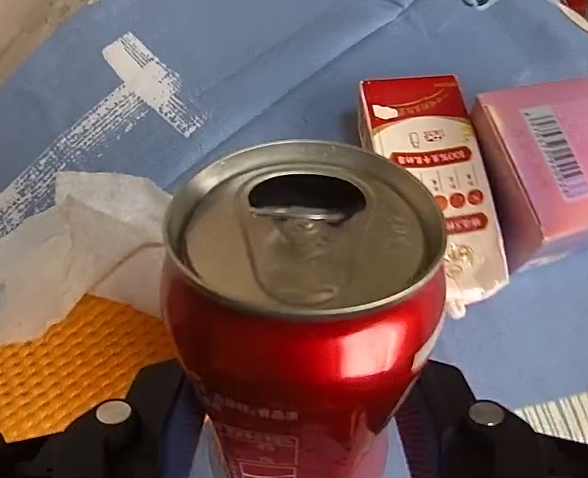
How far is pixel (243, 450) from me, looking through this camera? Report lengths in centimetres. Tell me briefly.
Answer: The range from the camera to pixel (243, 450) is 9.3 cm.
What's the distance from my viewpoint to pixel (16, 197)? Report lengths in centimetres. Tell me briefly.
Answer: Looking through the camera, pixel (16, 197) is about 26.0 cm away.
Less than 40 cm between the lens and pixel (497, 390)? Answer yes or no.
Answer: yes
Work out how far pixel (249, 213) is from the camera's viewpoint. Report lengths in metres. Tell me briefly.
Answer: Pixel (249, 213) has a depth from the camera of 0.088 m.
